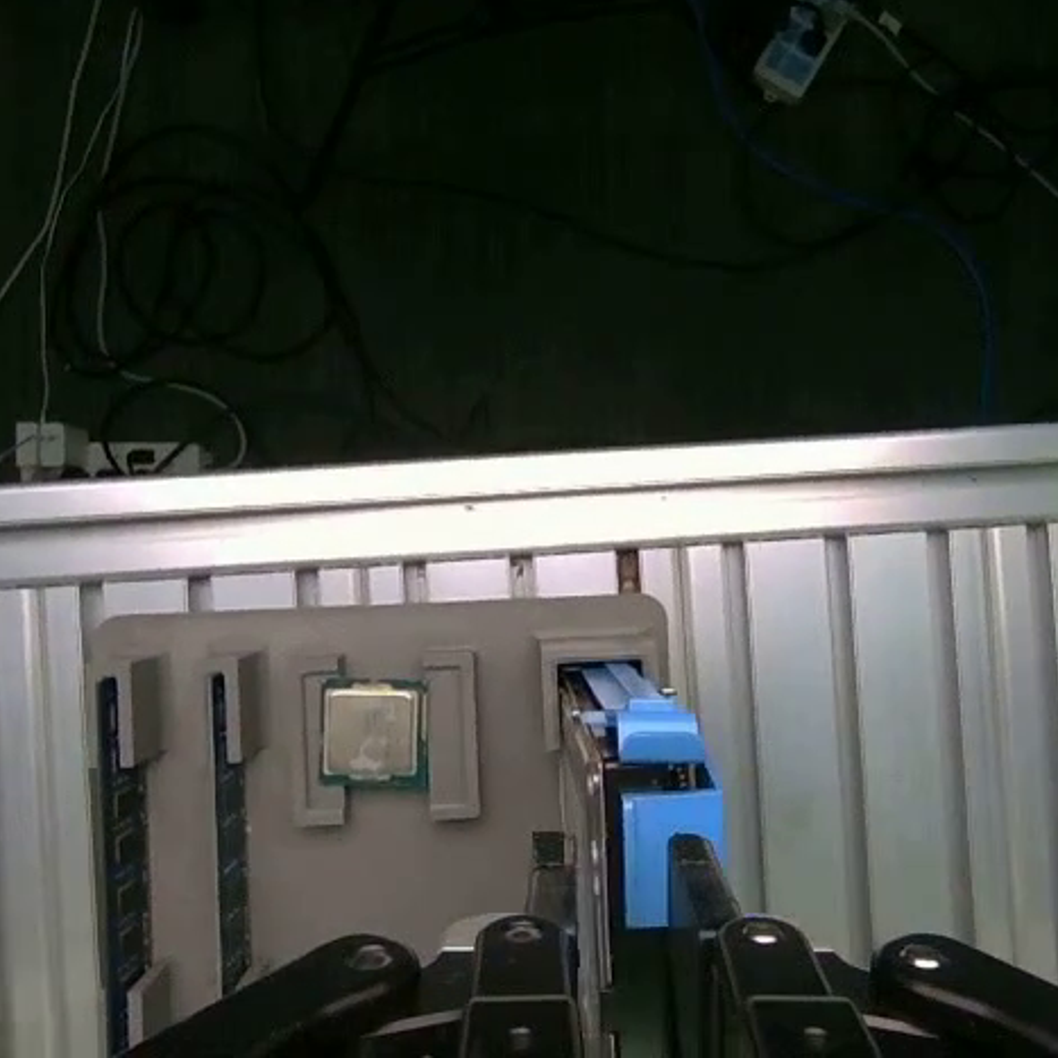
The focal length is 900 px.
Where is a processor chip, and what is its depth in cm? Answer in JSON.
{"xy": [374, 741], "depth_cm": 31.2}
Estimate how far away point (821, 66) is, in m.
1.20
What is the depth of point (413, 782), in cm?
31.4
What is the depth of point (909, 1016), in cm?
10.3
